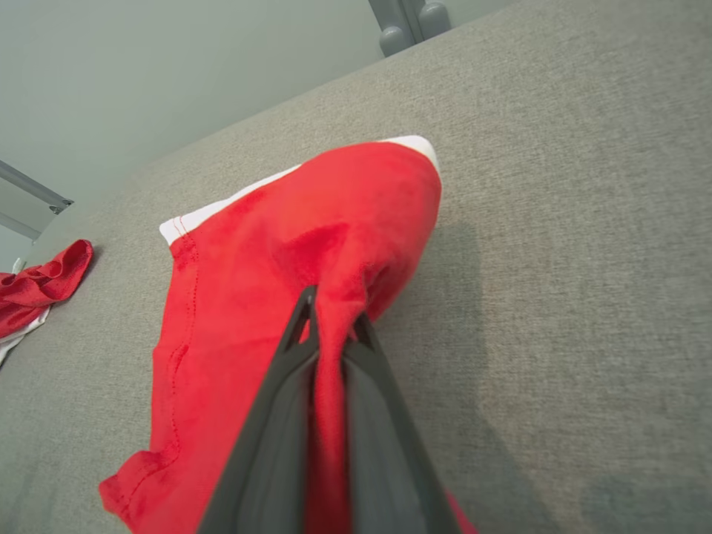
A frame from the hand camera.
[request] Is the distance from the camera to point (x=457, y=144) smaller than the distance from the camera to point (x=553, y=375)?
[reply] Nope
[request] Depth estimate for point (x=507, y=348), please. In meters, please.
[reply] 0.153 metres
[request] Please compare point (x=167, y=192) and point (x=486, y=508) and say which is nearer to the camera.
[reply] Point (x=486, y=508)
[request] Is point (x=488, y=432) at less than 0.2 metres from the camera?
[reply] Yep
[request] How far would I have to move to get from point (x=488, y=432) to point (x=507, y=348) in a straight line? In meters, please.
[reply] 0.033 metres
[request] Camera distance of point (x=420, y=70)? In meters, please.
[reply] 0.251 metres
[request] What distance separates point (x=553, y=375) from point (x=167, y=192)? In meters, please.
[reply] 0.342 metres
